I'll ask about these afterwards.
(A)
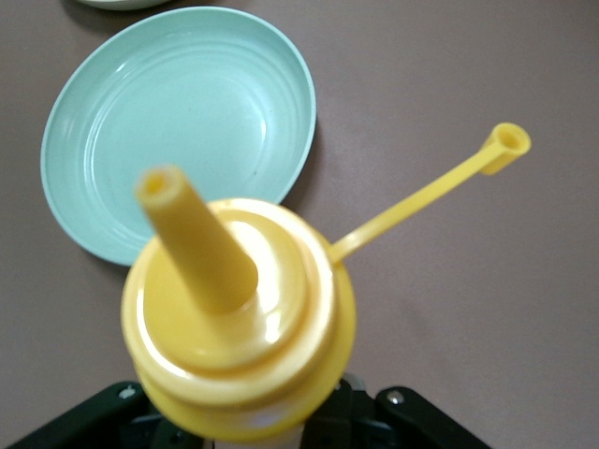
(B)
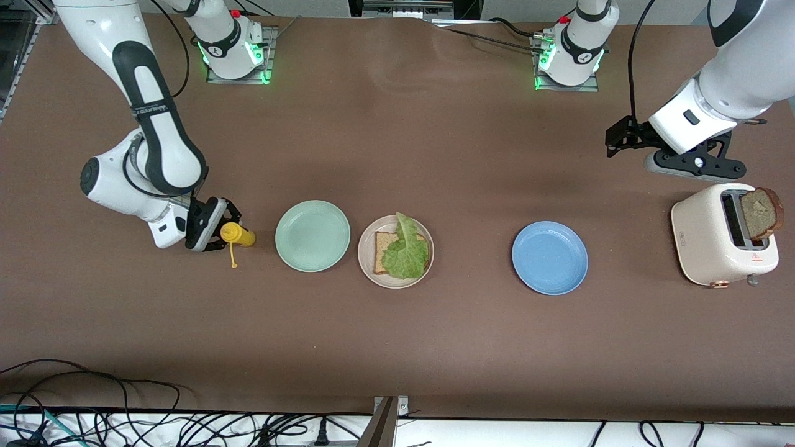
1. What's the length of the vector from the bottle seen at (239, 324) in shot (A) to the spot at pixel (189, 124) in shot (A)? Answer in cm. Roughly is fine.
Somewhere around 22 cm.
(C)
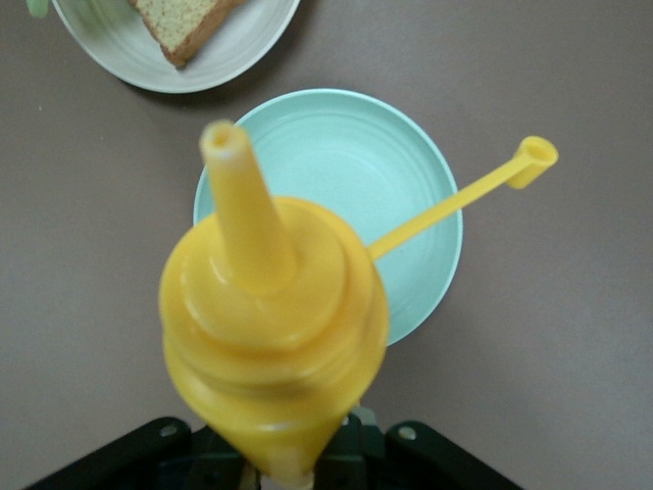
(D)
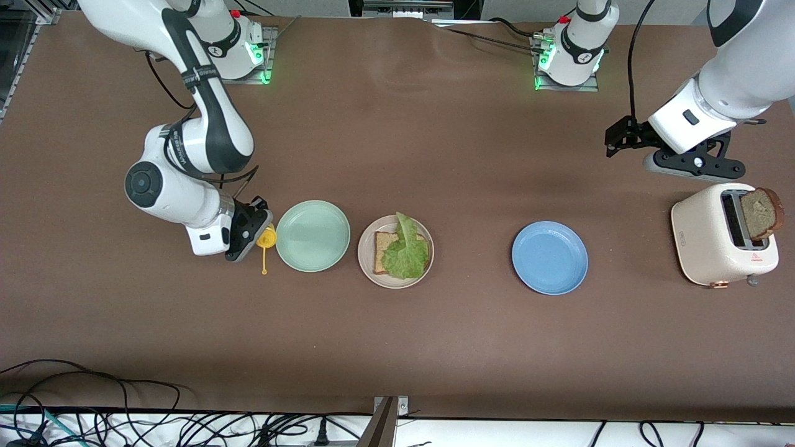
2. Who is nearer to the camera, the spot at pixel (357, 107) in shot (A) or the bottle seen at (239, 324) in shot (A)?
The bottle seen at (239, 324) in shot (A), I think.
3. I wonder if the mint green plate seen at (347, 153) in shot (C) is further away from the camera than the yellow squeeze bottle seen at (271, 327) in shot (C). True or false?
true
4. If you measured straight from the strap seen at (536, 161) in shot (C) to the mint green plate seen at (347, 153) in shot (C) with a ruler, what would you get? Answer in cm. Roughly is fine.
That's roughly 17 cm.
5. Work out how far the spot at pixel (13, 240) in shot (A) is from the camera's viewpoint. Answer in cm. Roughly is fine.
Its depth is about 27 cm.
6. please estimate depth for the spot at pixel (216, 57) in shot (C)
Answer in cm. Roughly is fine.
Maybe 29 cm.
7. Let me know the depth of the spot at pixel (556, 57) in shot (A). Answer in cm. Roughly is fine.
Somewhere near 24 cm.
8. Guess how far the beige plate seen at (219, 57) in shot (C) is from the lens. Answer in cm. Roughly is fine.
Looks like 29 cm.
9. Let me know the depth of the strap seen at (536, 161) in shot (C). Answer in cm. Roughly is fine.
15 cm from the camera.
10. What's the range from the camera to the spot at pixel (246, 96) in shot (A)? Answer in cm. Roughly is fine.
Approximately 27 cm.
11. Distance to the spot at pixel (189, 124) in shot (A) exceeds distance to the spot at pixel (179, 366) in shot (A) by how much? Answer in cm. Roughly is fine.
Roughly 19 cm farther from the camera.
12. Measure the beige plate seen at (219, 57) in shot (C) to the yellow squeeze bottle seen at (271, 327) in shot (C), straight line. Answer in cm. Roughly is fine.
Straight line: 28 cm.
